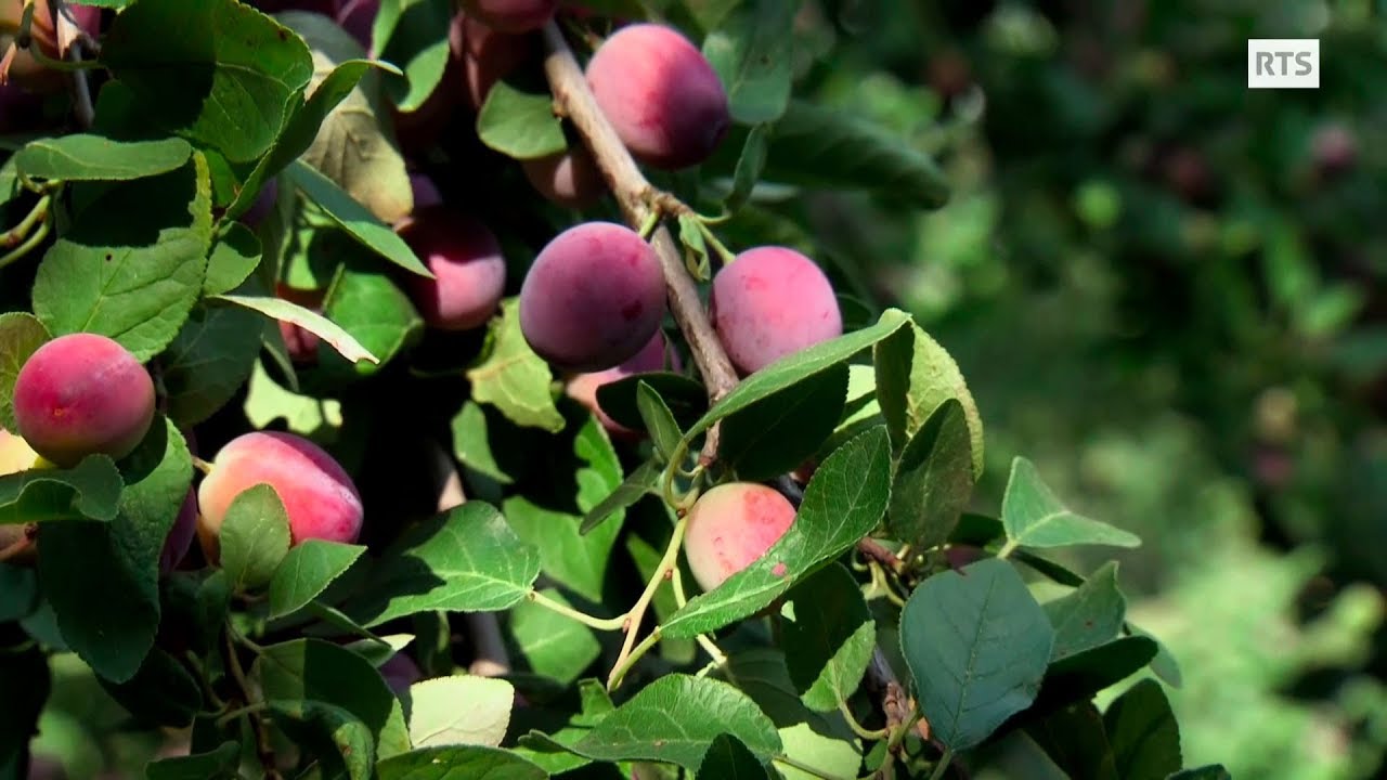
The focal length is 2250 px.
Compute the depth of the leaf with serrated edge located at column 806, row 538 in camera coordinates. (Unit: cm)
51.8

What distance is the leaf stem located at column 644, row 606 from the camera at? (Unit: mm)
550

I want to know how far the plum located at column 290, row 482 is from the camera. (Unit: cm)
55.0

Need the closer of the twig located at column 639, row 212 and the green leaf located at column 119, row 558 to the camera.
green leaf

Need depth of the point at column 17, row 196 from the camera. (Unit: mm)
561

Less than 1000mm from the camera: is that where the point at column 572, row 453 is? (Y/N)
Y

